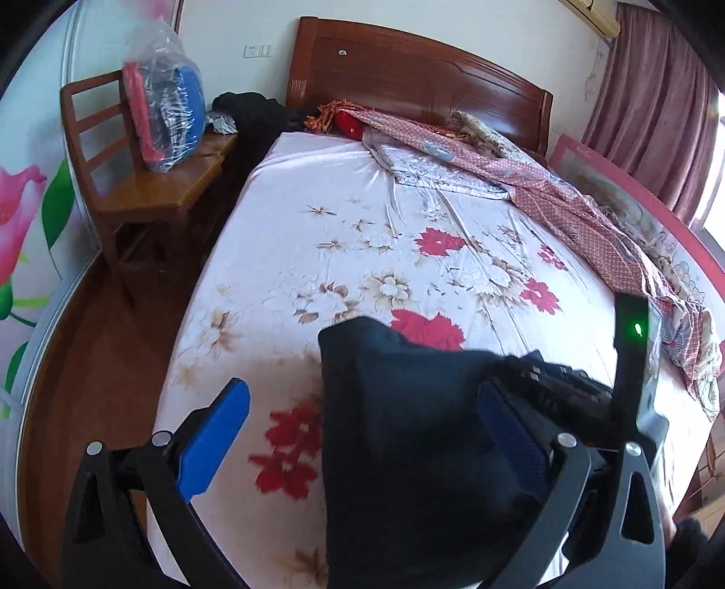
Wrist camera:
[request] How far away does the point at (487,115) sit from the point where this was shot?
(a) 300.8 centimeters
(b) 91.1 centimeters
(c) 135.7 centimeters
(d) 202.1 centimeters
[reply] (c) 135.7 centimeters
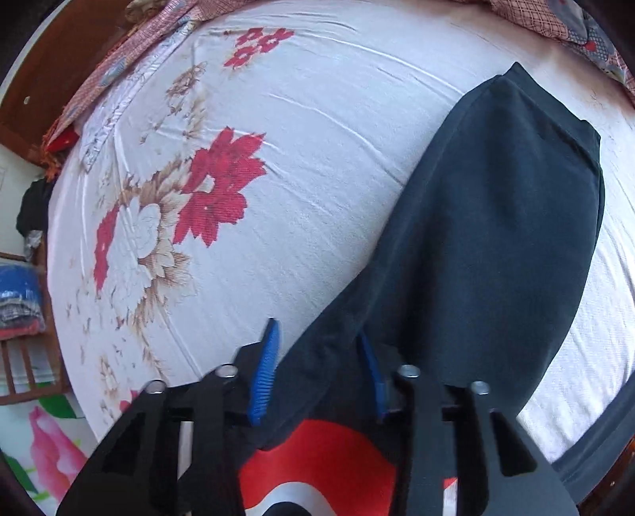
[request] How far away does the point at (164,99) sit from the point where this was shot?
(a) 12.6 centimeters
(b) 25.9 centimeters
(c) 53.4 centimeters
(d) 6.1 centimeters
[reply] (b) 25.9 centimeters
